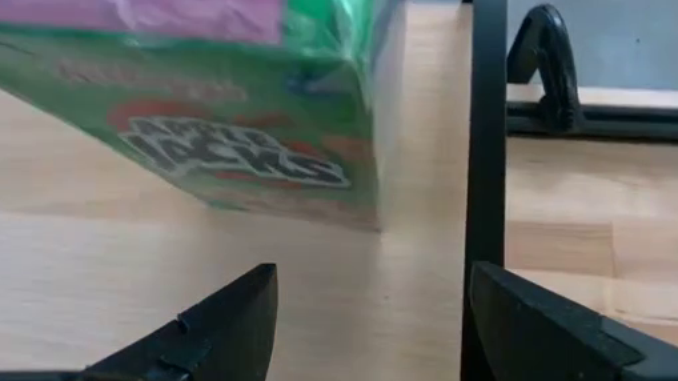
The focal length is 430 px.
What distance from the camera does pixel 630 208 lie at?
0.298 metres

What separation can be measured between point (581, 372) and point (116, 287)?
16.4 cm

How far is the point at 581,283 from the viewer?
287mm

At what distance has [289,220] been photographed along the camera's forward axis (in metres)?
0.168

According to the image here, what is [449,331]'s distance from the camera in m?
0.150

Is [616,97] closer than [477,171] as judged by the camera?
No

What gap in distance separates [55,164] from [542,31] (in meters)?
0.308

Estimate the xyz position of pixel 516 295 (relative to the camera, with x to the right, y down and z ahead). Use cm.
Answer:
(3.4, 2.0, 8.3)

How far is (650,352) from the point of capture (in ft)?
0.200

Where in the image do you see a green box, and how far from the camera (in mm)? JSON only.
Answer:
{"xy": [171, 85], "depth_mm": 71}

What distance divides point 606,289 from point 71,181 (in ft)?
1.044

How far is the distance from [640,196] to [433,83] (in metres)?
0.215

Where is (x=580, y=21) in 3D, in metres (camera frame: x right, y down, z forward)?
(0.727, -0.508, 1.310)

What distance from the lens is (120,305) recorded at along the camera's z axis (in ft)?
0.548

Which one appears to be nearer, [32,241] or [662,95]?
[32,241]

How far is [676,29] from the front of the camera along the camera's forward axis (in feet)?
4.165

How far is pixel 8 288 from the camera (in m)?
0.175

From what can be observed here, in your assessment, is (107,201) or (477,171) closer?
(477,171)
